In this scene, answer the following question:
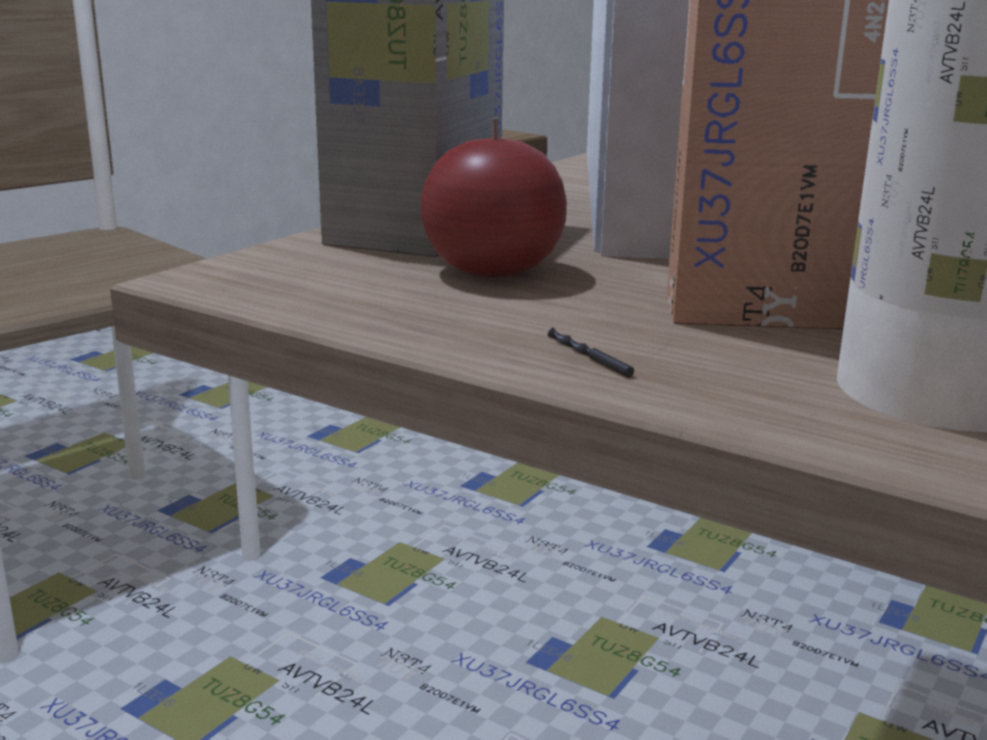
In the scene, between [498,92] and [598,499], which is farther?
[598,499]

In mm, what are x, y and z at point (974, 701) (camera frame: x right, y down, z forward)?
(623, 430, 1389)

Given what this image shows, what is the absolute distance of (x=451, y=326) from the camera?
462mm

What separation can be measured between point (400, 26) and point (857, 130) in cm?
22.7

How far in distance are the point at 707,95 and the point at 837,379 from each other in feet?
0.41

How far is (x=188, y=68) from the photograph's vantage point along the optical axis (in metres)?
2.88

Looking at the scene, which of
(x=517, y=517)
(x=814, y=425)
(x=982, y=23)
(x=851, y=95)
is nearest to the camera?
(x=982, y=23)

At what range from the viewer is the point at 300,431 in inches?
84.39

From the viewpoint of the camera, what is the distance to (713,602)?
1594mm

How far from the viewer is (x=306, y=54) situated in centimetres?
312.3

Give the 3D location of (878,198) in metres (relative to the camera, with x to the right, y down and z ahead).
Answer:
(0.132, -0.058, 0.367)

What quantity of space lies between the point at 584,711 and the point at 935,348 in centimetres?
109.3

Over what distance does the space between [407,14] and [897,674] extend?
1231mm

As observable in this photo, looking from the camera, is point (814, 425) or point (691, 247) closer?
point (814, 425)

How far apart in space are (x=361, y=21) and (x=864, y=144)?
25.1cm

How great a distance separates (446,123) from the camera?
1.814 feet

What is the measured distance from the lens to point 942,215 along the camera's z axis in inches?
13.66

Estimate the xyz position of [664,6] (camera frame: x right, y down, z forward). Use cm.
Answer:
(8.4, -17.8, 52.5)

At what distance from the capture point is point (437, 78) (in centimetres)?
53.3

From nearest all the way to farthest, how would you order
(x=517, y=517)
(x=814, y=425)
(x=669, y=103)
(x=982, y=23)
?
(x=982, y=23), (x=814, y=425), (x=669, y=103), (x=517, y=517)

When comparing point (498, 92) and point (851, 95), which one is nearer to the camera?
point (851, 95)

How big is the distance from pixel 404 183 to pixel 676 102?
0.14 metres

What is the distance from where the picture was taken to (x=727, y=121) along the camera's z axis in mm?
436
